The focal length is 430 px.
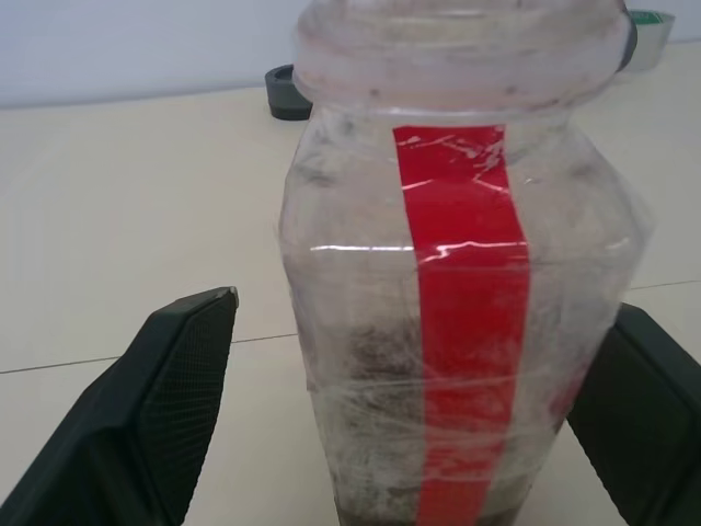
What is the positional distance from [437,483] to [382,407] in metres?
0.02

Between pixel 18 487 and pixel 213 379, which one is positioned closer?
pixel 18 487

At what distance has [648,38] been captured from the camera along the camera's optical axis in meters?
0.39

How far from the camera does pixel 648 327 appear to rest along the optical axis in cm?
7.0

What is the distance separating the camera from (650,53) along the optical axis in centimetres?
40.2

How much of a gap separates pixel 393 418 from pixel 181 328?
1.48 inches

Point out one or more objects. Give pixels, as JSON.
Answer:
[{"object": "red strip", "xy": [466, 330]}]

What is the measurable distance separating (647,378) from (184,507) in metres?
0.08

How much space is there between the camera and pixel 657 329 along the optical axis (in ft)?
0.23

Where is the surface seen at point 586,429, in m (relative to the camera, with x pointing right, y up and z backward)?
(0.043, -0.029, -0.077)

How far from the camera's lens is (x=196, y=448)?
0.236 ft

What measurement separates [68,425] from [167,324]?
0.02m

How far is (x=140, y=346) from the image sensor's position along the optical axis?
0.221ft

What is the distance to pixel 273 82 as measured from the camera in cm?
38.7

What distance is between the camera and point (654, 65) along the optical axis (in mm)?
412

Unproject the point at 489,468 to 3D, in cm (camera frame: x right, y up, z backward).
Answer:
(2.5, -3.6, -7.6)
